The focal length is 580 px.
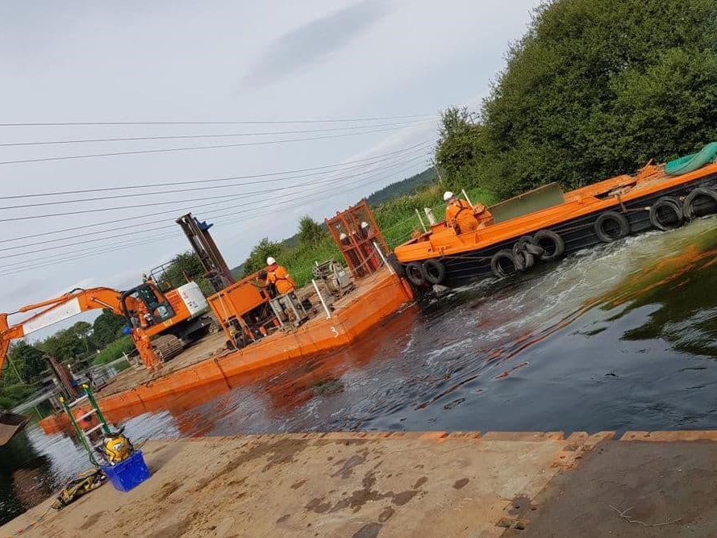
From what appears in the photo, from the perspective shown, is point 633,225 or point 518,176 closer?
point 633,225

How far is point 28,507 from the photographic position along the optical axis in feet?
41.1

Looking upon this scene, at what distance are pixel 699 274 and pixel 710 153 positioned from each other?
4110mm

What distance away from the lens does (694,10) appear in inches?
621

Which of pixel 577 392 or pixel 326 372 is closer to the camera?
pixel 577 392

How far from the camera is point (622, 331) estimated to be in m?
7.29

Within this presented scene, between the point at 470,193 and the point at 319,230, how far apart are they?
11.8 meters

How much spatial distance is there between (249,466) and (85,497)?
3.25 meters

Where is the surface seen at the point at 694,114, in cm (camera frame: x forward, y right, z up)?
(1598, 931, 427)

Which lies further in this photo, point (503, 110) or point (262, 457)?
point (503, 110)

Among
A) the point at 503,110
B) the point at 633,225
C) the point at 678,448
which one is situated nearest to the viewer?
the point at 678,448

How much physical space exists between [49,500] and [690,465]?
31.3 feet

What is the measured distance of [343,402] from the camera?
31.1 ft

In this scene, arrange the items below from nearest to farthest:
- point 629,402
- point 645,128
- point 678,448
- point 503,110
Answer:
1. point 678,448
2. point 629,402
3. point 645,128
4. point 503,110

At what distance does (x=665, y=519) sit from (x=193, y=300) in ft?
62.2

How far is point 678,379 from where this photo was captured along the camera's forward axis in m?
5.50

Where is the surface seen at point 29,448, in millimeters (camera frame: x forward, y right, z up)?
(23072, -12913, -7030)

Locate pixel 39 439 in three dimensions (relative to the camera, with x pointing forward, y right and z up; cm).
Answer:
(2415, -1309, -703)

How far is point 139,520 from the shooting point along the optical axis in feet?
21.9

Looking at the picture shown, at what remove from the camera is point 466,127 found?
3302cm

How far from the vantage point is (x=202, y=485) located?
7096 millimetres

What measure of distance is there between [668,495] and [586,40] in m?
18.0

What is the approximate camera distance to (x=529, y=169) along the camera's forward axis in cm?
2020
